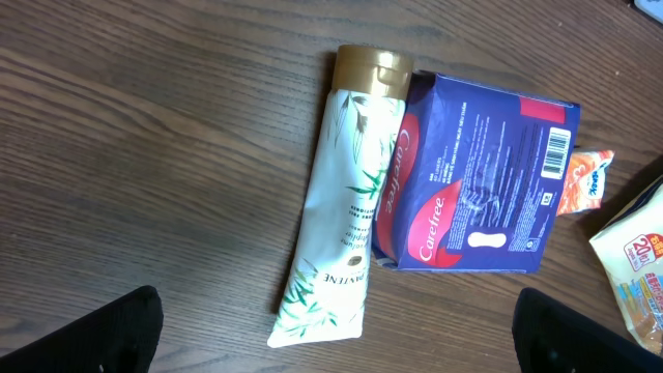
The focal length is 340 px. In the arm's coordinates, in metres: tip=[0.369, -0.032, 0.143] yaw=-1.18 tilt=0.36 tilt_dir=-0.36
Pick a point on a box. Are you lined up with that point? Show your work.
Box: pixel (463, 221)
Going straight down, the gripper lands at: (279, 194)
Offset right in the image: about 0.109 m
Offset up in the image: about -0.009 m
Image right, in the arm's axes = (cos(yaw), sin(yaw)) = (cos(-1.18), sin(-1.18)) = (0.381, -0.925)
Image up, in the arm's axes = (-sin(yaw), cos(yaw)) = (0.925, 0.381)
Move = offset right * image right + offset up * image up = 0.109 * (0.381, -0.925) + (-0.009) * (0.925, 0.381) = (0.033, -0.104) m
Goal = tip + move = (0.369, -0.032) + (0.033, -0.104) = (0.402, -0.136) m
Length of the move = sqrt(0.033^2 + (-0.104)^2) = 0.109 m
Lined up (within 0.02 m)? 0.109 >= 0.02, so no
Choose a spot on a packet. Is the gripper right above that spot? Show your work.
Packet: pixel (591, 162)
Going straight down, the gripper lands at: (279, 194)
Offset right in the image: about 0.240 m
Offset up in the image: about 0.022 m
Image right, in the arm's axes = (cos(yaw), sin(yaw)) = (cos(-1.18), sin(-1.18)) = (0.381, -0.925)
Image up, in the arm's axes = (-sin(yaw), cos(yaw)) = (0.925, 0.381)
Move = offset right * image right + offset up * image up = 0.240 * (0.381, -0.925) + 0.022 * (0.925, 0.381) = (0.112, -0.214) m
Goal = tip + move = (0.369, -0.032) + (0.112, -0.214) = (0.481, -0.246) m
Length of the move = sqrt(0.112^2 + (-0.214)^2) = 0.242 m
Lined up (within 0.02 m)? 0.242 >= 0.02, so no
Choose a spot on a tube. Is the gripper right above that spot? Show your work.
Tube: pixel (321, 310)
Going straight down, the gripper lands at: (279, 194)
Offset right in the image: about 0.024 m
Offset up in the image: about -0.076 m
Image right, in the arm's axes = (cos(yaw), sin(yaw)) = (cos(-1.18), sin(-1.18)) = (0.381, -0.925)
Image up, in the arm's axes = (-sin(yaw), cos(yaw)) = (0.925, 0.381)
Move = offset right * image right + offset up * image up = 0.024 * (0.381, -0.925) + (-0.076) * (0.925, 0.381) = (-0.061, -0.051) m
Goal = tip + move = (0.369, -0.032) + (-0.061, -0.051) = (0.308, -0.083) m
Length of the move = sqrt((-0.061)^2 + (-0.051)^2) = 0.080 m
Lined up (within 0.02 m)? 0.080 >= 0.02, so no
